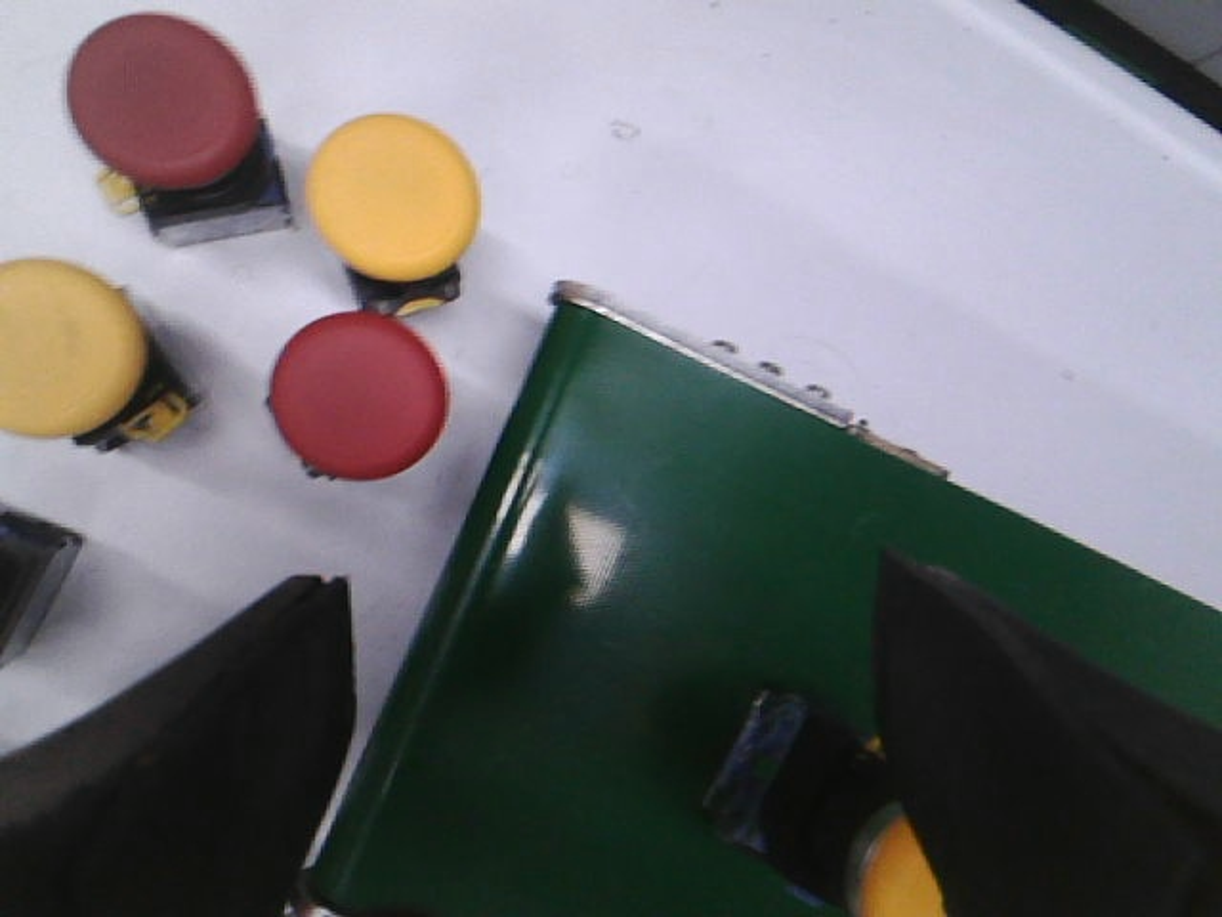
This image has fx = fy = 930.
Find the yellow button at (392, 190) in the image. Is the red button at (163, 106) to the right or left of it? left
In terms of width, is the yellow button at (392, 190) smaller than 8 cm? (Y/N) Y.
